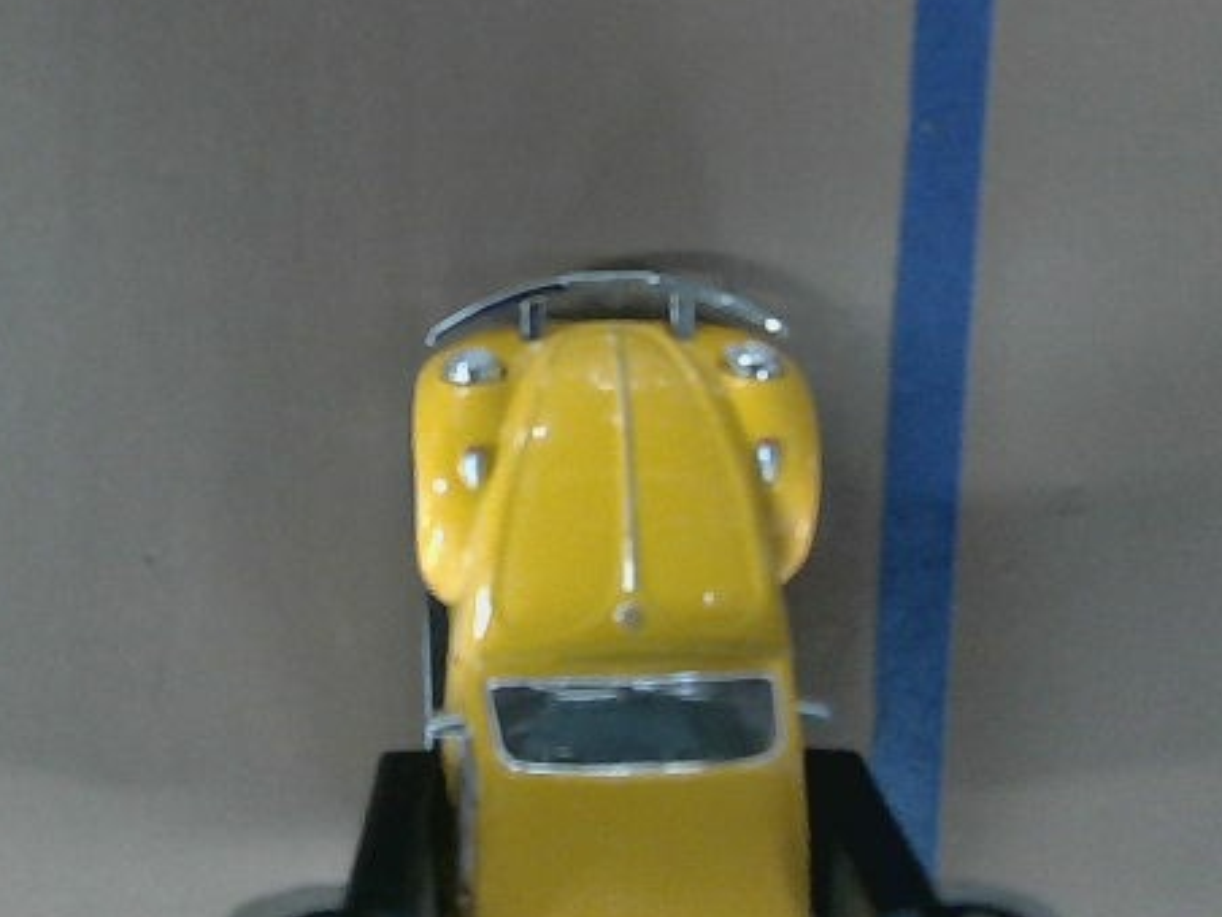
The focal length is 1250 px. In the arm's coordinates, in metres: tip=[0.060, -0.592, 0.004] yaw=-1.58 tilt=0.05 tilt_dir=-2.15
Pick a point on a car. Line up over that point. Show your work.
Car: pixel (617, 420)
Spot straight below the gripper: (633, 822)
Offset right in the picture ≈ -0.003 m
Offset up in the picture ≈ 0.054 m
Picture right, in the arm's axes = (cos(yaw), sin(yaw)) = (cos(-1.58), sin(-1.58)) = (-0.009, -1.000)
Picture up, in the arm's axes = (-sin(yaw), cos(yaw)) = (1.000, -0.009)
Move = offset right · picture right + offset up · picture up = -0.003 · (-0.009, -1.000) + 0.054 · (1.000, -0.009) = (0.054, 0.003) m
Goal = tip + move = (0.060, -0.592) + (0.054, 0.003) = (0.114, -0.589) m
Distance to move = √(0.054² + 0.003²) = 0.054 m
Already lined up (within 0.02 m)? 0.054 ≥ 0.02, so no
